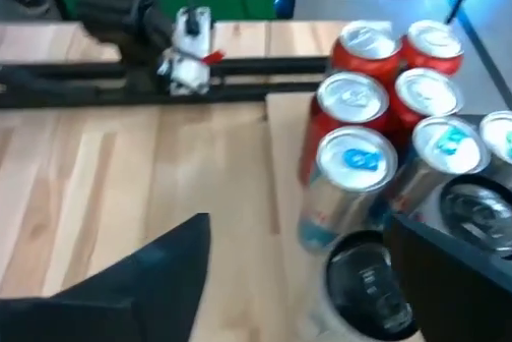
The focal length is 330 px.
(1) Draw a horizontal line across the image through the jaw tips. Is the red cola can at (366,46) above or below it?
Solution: above
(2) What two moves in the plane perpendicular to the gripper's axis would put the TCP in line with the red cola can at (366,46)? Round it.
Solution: 7 cm to the right, 6 cm up
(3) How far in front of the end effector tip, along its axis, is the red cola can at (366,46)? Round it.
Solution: about 23 cm
